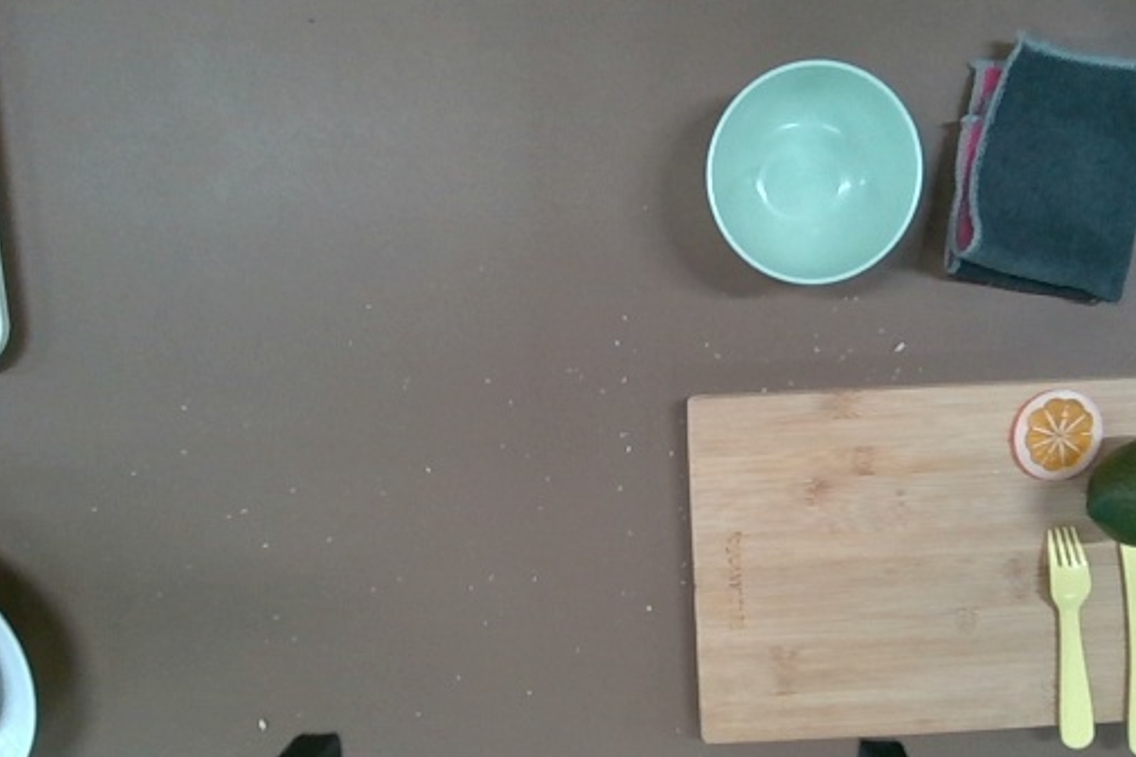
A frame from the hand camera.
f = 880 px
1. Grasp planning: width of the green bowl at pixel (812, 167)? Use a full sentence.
Edge to edge, the green bowl at pixel (812, 167) spans 11.8 cm.
